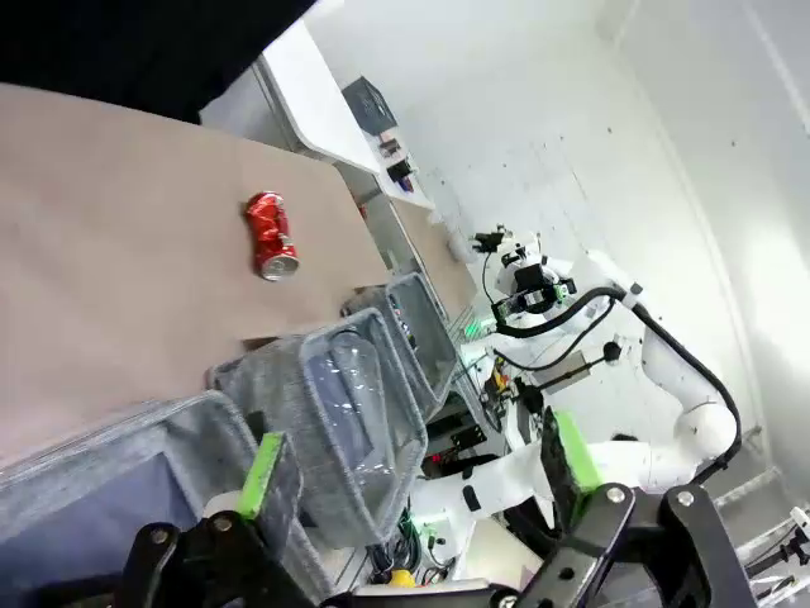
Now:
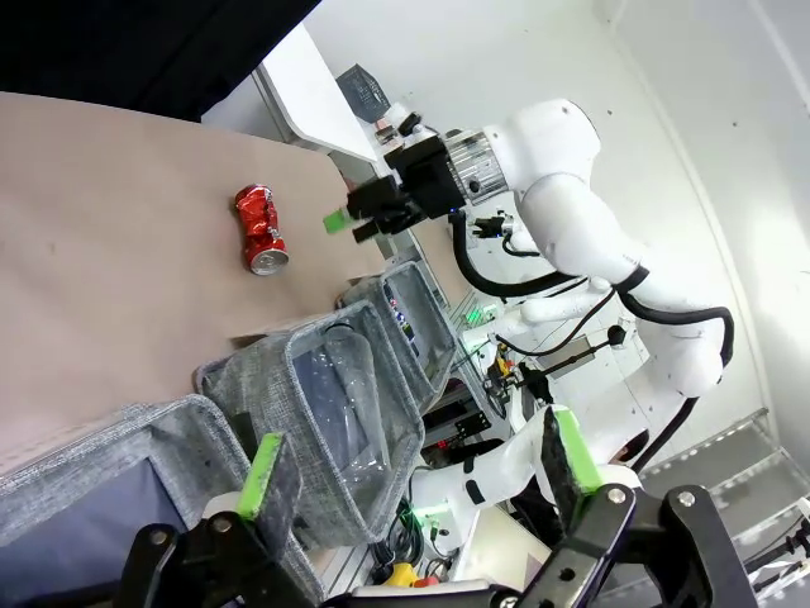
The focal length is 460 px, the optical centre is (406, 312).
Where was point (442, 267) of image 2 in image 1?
[441, 281]
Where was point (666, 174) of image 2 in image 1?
[664, 193]
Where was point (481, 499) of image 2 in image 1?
[478, 507]
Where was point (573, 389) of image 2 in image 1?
[568, 405]
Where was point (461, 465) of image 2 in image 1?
[459, 474]
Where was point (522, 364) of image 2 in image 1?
[517, 379]
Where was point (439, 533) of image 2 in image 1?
[437, 542]
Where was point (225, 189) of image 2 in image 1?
[236, 195]
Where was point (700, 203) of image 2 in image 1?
[698, 222]
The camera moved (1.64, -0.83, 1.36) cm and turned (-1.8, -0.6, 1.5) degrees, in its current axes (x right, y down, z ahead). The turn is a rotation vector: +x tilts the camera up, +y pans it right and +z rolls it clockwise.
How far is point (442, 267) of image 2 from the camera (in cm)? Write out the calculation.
In image 1: (441, 281)
Lens distortion: small
Corrected for the turn = (441, 281) rotated by (1.8, 0.6, -1.5) degrees = (445, 265)
Disparity in x = 445 - 442 = 3 px, too small to triangulate
Depth: about 205.8 cm
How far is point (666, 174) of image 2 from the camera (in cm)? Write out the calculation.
In image 1: (664, 193)
Lens distortion: too large to triangulate
Depth: about 278.8 cm
